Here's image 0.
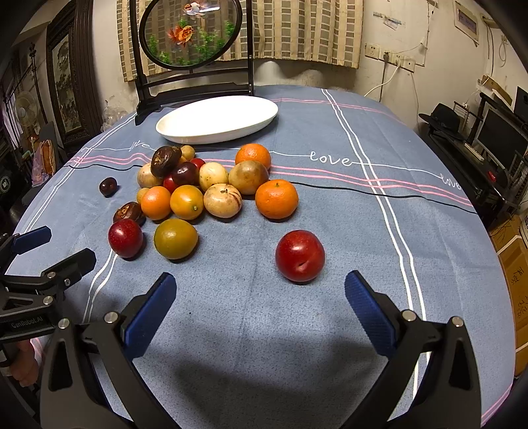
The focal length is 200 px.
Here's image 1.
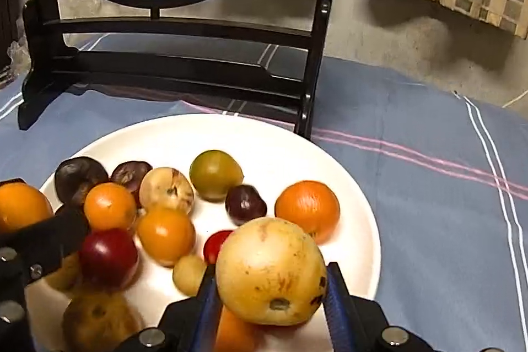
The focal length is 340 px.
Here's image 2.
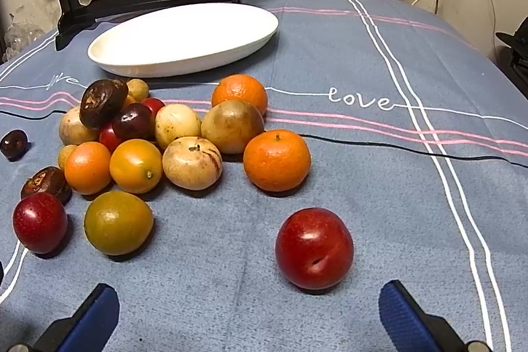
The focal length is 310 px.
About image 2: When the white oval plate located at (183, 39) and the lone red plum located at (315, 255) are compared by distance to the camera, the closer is the lone red plum.
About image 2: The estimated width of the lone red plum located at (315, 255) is 3.9 cm.
